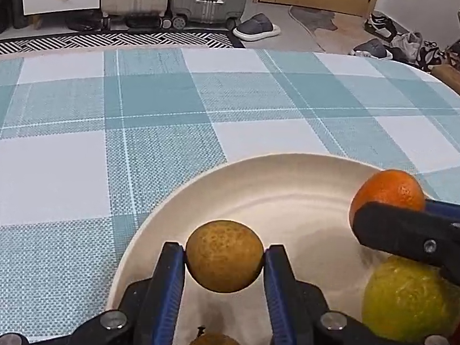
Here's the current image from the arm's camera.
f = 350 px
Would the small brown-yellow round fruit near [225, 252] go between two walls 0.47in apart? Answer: nope
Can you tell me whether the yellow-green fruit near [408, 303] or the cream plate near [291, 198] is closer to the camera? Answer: The yellow-green fruit is closest.
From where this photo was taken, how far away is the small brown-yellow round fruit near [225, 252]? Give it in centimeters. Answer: About 11.6cm from the camera.
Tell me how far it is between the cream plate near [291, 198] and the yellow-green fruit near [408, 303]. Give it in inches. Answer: approx 3.6in
